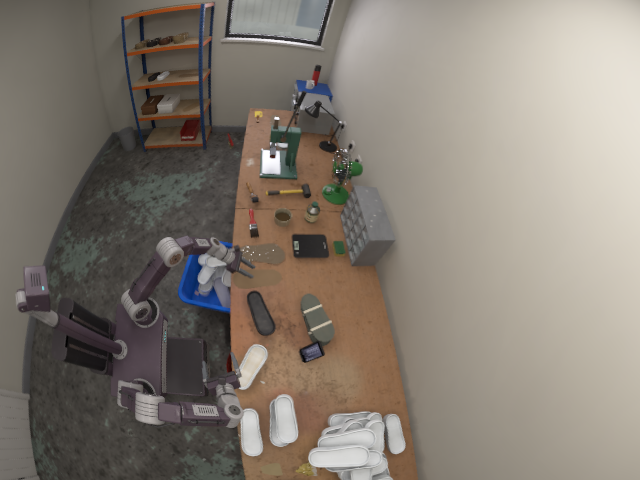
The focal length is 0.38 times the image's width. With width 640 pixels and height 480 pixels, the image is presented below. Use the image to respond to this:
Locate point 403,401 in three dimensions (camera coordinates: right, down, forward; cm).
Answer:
(45.4, 87.9, 108.2)

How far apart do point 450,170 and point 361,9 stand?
1998mm

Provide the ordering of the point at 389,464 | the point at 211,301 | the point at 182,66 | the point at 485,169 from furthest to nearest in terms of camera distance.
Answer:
the point at 182,66 → the point at 211,301 → the point at 389,464 → the point at 485,169

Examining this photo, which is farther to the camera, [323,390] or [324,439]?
[323,390]

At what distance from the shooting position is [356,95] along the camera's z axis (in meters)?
1.82

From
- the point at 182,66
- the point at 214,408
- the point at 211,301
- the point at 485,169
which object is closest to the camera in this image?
the point at 214,408

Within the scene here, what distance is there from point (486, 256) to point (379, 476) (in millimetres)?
1104

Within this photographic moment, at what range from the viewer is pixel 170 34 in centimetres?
169.5

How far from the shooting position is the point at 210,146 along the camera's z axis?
9.168 feet

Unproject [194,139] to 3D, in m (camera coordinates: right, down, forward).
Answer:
(-1.581, -1.266, 2.637)

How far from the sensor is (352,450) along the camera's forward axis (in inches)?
28.39

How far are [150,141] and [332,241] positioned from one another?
2.80 meters

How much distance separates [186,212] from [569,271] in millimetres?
2699

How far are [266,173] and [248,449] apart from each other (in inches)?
67.89

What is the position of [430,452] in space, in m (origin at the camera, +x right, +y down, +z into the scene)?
(0.559, 1.076, 0.821)

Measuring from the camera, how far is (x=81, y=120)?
1.68 meters

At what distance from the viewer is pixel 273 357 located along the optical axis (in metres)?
1.10

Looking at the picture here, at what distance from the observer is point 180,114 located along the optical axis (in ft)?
7.39

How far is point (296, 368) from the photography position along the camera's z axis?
3.577ft

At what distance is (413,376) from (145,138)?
398.3 centimetres

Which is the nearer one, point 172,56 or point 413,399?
point 413,399

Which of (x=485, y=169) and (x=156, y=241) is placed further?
(x=156, y=241)

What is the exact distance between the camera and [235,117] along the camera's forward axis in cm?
288.3
